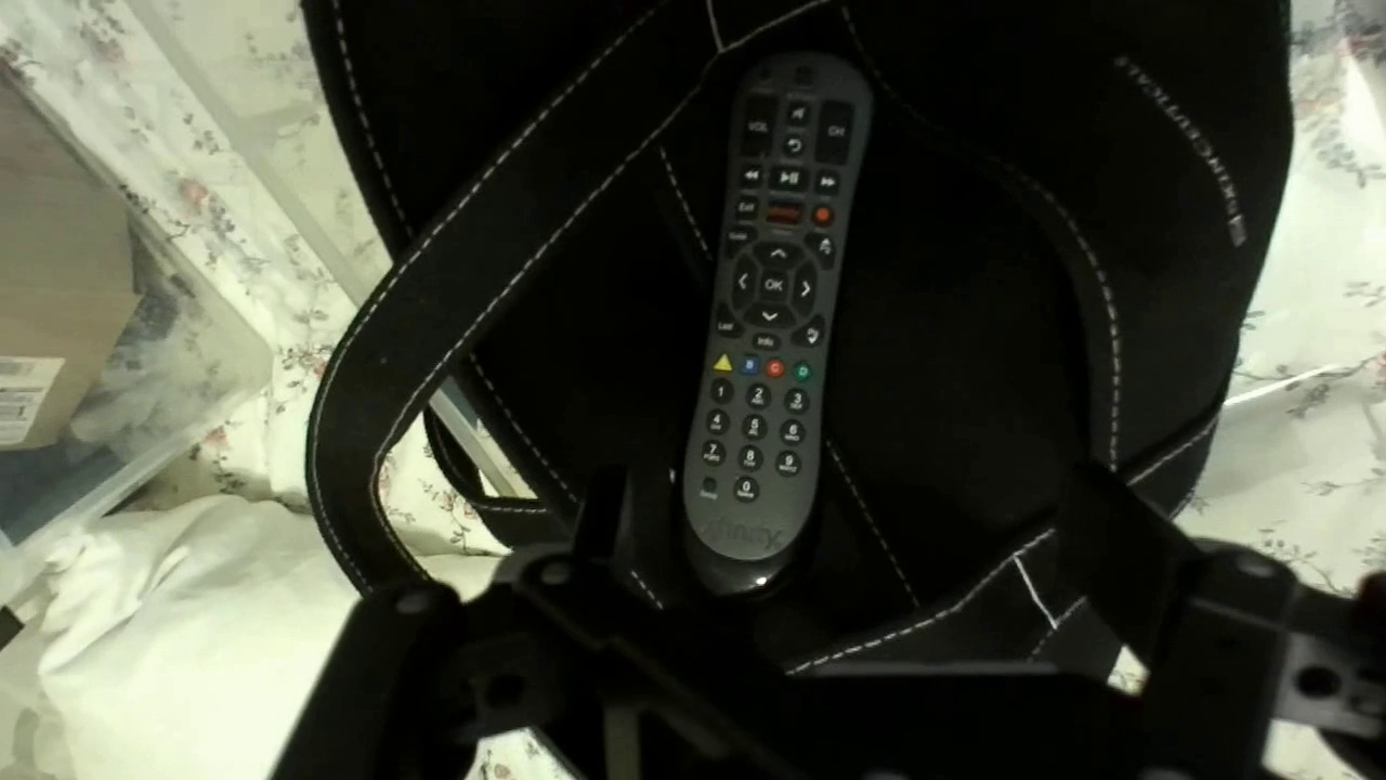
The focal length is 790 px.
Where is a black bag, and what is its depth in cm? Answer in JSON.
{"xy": [964, 336], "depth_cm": 28.1}
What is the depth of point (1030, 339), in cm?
27.5
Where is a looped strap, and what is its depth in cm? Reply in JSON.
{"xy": [432, 309], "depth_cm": 24.3}
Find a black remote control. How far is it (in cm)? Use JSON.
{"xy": [775, 303], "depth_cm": 27.1}
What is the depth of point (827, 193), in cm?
26.8
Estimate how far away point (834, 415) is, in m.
0.287
